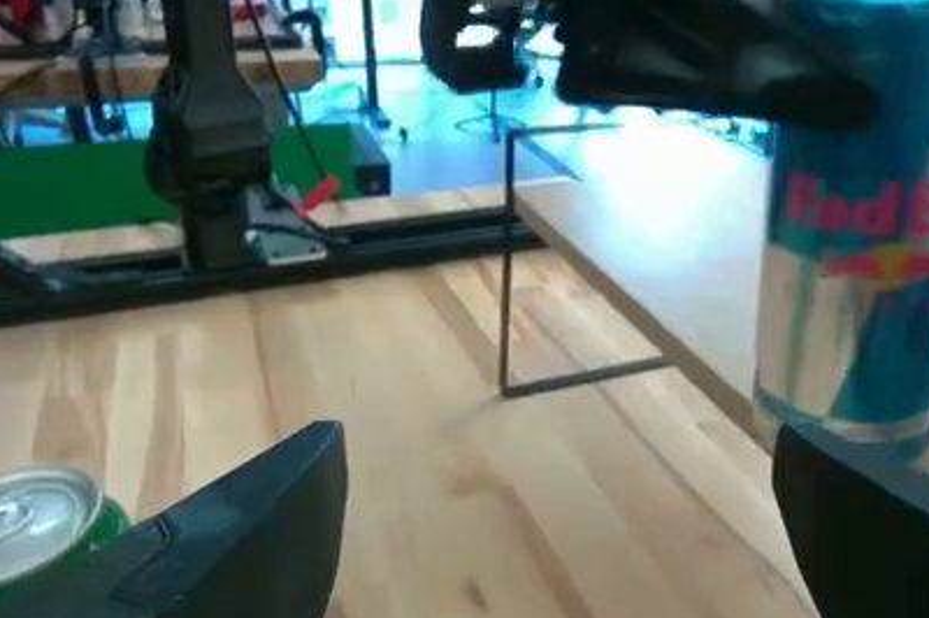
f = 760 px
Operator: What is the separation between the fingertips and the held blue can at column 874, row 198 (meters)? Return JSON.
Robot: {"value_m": 0.123}
